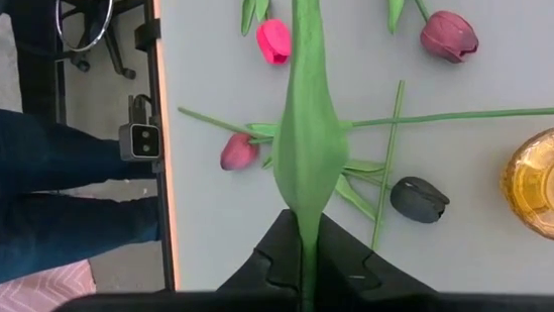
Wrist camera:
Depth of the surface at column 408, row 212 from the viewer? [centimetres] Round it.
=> about 28 centimetres
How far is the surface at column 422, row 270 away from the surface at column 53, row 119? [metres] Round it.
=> about 2.07 metres
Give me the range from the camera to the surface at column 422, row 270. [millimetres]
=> about 293 millimetres
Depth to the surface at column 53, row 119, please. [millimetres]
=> about 1807 millimetres
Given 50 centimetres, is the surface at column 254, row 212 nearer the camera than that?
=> yes
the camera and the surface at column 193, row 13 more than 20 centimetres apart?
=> yes
